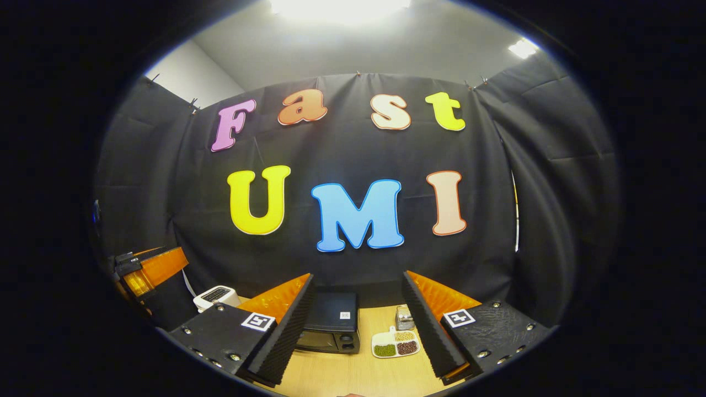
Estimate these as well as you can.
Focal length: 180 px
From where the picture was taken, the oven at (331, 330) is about 339 millimetres away.
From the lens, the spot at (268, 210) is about 619 millimetres away.
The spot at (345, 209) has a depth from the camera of 621 millimetres.
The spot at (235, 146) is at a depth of 623 millimetres.
